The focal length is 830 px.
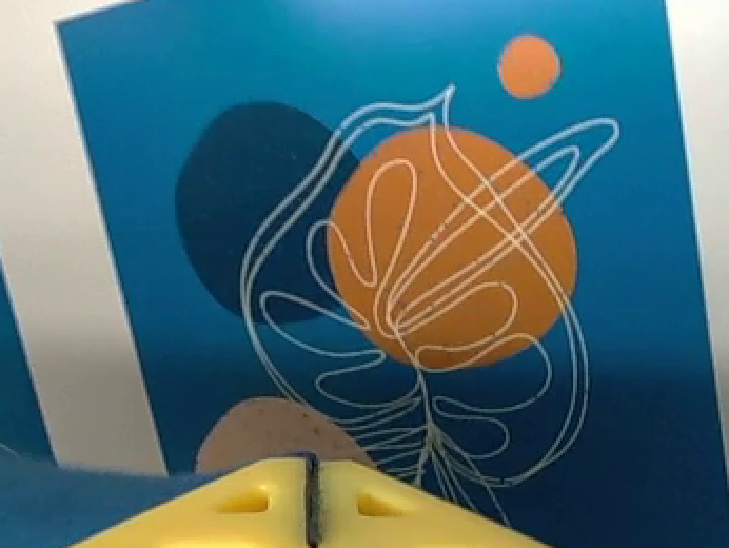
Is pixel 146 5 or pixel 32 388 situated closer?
pixel 146 5

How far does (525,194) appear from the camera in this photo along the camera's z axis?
505 millimetres

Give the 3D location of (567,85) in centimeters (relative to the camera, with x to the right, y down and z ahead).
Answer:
(11.6, -10.8, 47.5)

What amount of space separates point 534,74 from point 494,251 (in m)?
0.111

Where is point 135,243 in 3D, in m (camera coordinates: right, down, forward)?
(-0.176, -0.024, 0.626)

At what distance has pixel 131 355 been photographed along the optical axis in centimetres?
66.2

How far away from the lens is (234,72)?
1.799 ft

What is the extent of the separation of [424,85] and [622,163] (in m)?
0.124

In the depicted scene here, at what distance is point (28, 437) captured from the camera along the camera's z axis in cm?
73.8

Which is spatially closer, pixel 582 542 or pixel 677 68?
pixel 677 68

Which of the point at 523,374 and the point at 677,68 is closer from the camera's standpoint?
the point at 677,68

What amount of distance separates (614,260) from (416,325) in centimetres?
13.5

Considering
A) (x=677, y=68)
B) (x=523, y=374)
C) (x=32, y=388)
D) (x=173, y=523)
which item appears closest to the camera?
(x=173, y=523)

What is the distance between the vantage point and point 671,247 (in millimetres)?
483

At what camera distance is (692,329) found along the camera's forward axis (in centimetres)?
49.4

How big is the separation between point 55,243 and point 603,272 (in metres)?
0.421

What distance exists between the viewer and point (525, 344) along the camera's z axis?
0.535m

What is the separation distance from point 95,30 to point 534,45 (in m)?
0.314

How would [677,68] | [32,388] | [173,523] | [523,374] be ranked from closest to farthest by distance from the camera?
[173,523] < [677,68] < [523,374] < [32,388]

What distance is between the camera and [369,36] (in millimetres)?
507

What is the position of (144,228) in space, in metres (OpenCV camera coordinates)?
(-0.167, -0.035, 0.617)

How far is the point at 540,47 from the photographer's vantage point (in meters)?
0.473

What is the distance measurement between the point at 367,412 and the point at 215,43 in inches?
10.90
